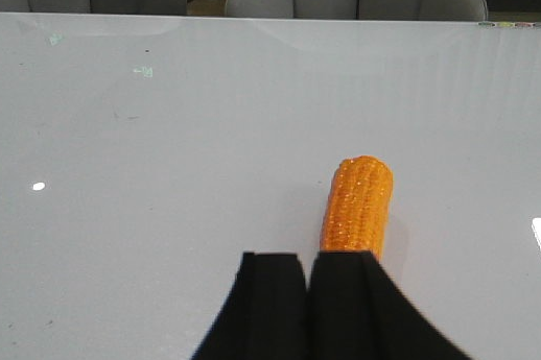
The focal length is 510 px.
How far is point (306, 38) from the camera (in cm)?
78.6
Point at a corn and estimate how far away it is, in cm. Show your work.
Position in the image: (357, 210)
Edges: (328, 200), (387, 210)
Span in the image = sqrt((387 - 328)**2 + (210 - 200)**2) = 60 px
Physical span ~ 4.2 cm
Depth = focal length * physical span / span in the image = 510 * 4.2 / 60 = 35.7 cm
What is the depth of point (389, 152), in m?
0.49
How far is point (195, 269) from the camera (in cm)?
35.3
